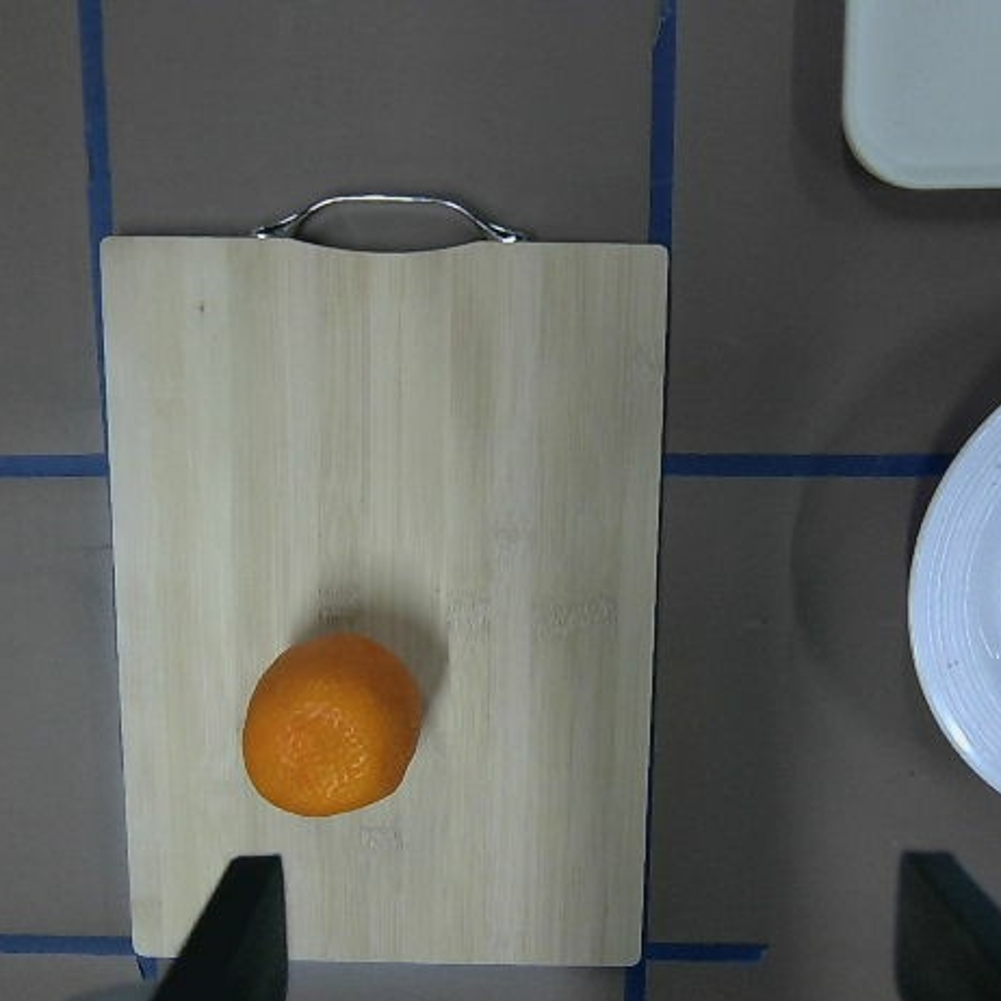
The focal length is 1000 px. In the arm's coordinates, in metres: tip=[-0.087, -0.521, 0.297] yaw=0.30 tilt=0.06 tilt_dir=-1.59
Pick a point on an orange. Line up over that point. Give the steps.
Orange: at (334, 724)
Spot straight below the gripper: (544, 547)
Error right in the picture ≈ -0.084 m
Error up in the picture ≈ -0.058 m
Picture right, in the arm's axes = (cos(yaw), sin(yaw)) = (cos(0.30), sin(0.30)) = (0.955, 0.296)
Picture up, in the arm's axes = (-sin(yaw), cos(yaw)) = (-0.296, 0.955)
Move = error right × picture right + error up × picture up = -0.084 × (0.955, 0.296) + (-0.058) × (-0.296, 0.955) = (-0.063, -0.080) m
New position = tip + move = (-0.087, -0.521) + (-0.063, -0.080) = (-0.150, -0.601) m
Length of the move = √((-0.063)² + (-0.080)²) = 0.102 m
Already lined up (within 0.02 m)? 0.102 ≥ 0.02, so no
